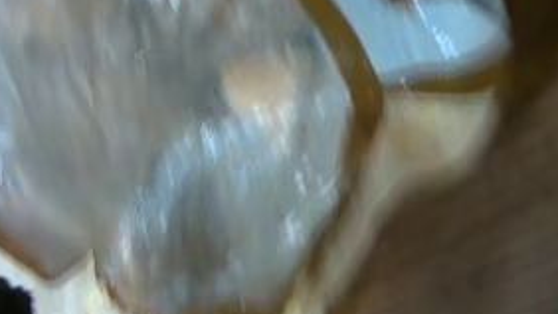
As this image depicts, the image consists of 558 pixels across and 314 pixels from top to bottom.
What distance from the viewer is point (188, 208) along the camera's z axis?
0.401 feet

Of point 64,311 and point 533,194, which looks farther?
point 64,311

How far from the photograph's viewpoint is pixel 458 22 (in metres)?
0.08

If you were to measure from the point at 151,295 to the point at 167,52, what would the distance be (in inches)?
2.25

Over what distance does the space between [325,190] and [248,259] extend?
2.6 centimetres

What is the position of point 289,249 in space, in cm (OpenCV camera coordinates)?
(0.2, 1.6, 11.3)

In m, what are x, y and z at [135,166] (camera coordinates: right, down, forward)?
(-0.027, 0.002, 0.128)

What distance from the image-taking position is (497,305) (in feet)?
0.40

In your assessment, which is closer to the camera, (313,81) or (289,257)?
(313,81)

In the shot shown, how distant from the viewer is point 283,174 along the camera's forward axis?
10.5cm

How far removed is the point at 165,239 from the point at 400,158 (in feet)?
0.19

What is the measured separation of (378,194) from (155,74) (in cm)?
4.4

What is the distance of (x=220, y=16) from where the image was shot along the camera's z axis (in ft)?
0.32

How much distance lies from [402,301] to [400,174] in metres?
0.05

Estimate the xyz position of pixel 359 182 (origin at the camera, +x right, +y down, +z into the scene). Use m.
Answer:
(0.012, 0.004, 0.097)

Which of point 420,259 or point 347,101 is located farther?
point 420,259

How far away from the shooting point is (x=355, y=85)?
0.289 ft

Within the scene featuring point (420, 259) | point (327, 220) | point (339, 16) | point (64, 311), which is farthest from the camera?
point (64, 311)

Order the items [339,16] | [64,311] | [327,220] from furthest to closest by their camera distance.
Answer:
[64,311]
[327,220]
[339,16]

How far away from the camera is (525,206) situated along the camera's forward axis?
0.11 m

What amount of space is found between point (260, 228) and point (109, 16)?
0.04m

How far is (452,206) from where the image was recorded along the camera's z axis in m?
0.12

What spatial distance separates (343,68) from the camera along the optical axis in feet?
0.29
